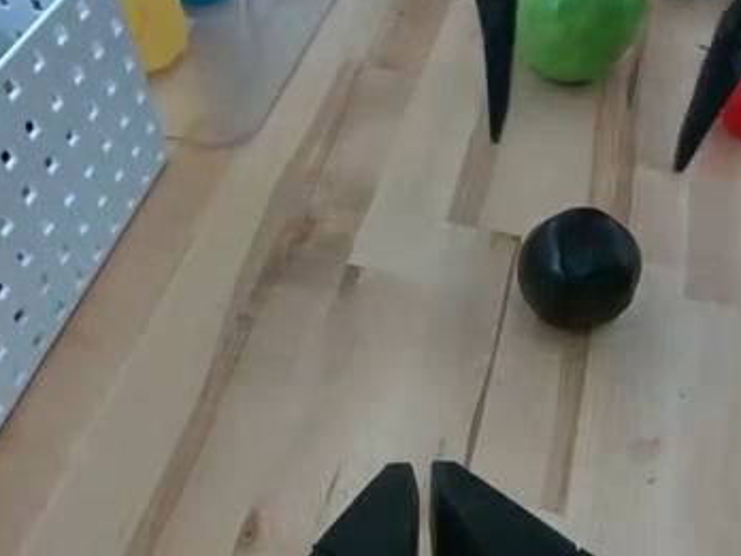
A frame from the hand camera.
true width of the dark round fruit @ (578, 254) - 5.5 cm
